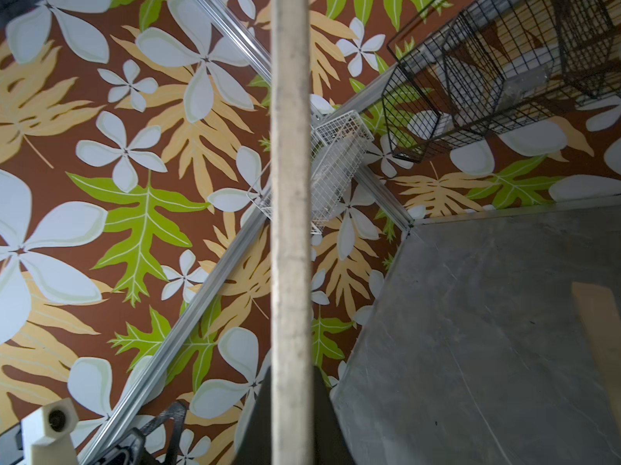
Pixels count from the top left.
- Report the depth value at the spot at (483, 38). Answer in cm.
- 41.1 centimeters
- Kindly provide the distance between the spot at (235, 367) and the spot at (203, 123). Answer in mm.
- 522 millimeters
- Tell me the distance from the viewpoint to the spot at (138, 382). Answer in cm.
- 46.6 centimeters
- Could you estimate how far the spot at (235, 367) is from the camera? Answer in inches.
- 22.9 inches
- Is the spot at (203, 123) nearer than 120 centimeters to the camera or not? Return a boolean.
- true
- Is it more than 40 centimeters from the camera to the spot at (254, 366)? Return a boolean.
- true
